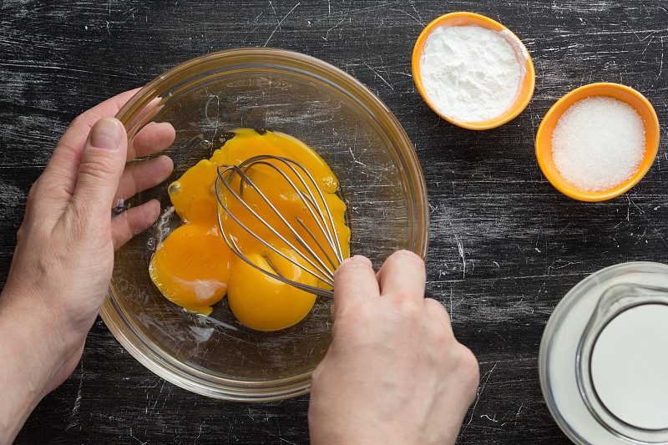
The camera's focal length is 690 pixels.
The clear glass bowl rim: how wide? No need to be exact.
20 cm, roughly.
Do you know how wide the orange bowl at 564,106 is? No need to be exact.
It measures about 7 cm.
Ignore everything else; how wide is the metal whisk? No need to be exact.
My estimate is 6 cm.
For a 50 cm opening, is the glass mixing bowl at 200,134 narrow enough? True or false?
True
width of the orange bowl with white powder at 519,56? No need to be exact.
7 cm wide.
